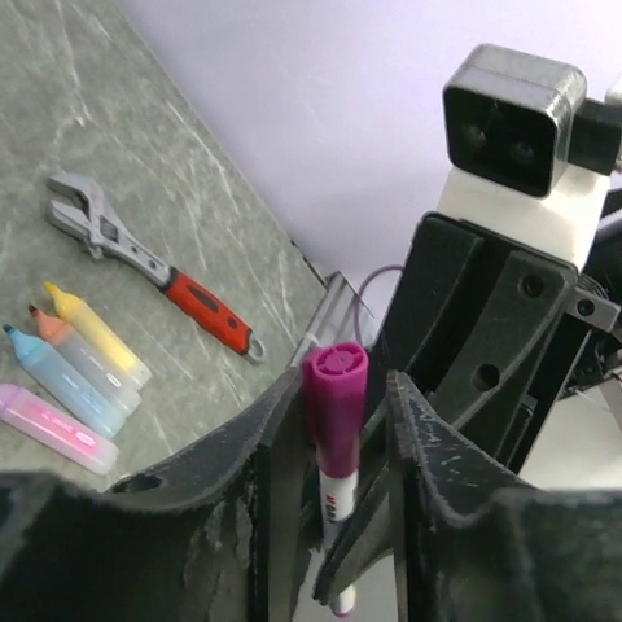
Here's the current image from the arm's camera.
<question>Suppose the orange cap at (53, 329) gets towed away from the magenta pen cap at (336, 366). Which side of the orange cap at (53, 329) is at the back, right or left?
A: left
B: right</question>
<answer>B</answer>
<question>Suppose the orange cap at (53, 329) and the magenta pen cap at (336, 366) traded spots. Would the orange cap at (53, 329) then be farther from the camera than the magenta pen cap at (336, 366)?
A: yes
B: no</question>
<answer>B</answer>
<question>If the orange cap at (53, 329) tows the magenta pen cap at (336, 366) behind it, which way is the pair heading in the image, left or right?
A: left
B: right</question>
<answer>A</answer>
